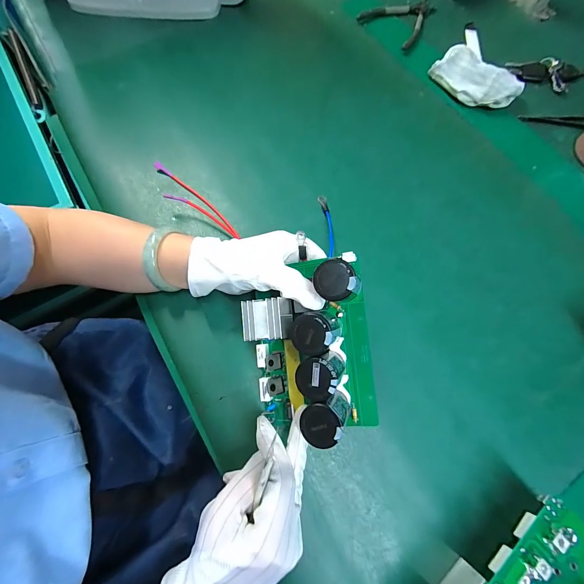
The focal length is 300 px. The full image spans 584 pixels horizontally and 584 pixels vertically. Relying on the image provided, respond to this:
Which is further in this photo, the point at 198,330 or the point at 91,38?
the point at 91,38

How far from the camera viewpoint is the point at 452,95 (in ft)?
1.492

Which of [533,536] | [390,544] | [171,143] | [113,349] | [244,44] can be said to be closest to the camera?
[533,536]

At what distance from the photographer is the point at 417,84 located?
0.470 meters

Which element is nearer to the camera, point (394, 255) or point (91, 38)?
point (394, 255)

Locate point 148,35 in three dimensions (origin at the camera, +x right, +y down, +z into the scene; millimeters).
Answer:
(-245, -439, 509)

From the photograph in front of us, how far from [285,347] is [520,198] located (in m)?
0.397

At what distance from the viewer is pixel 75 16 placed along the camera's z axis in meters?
0.509

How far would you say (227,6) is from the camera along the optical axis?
0.525 metres

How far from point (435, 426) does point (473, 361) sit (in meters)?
0.084

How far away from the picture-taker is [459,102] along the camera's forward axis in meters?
0.456

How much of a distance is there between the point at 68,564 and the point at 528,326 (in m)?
0.502

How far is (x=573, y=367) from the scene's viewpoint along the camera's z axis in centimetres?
32.9

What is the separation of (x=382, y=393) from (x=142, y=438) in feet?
0.933

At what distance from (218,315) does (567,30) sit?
0.789 meters

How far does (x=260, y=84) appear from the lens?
487 mm

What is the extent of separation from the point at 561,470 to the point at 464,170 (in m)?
0.377

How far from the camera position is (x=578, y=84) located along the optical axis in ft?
1.585

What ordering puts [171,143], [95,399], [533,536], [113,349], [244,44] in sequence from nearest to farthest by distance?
[533,536]
[95,399]
[113,349]
[171,143]
[244,44]

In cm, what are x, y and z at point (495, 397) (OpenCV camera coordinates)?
(21.7, 11.3, 31.7)

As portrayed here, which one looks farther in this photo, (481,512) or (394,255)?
(394,255)

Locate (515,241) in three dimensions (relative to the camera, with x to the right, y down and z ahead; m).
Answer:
(0.293, -0.066, 0.391)

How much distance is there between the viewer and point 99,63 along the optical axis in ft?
1.570
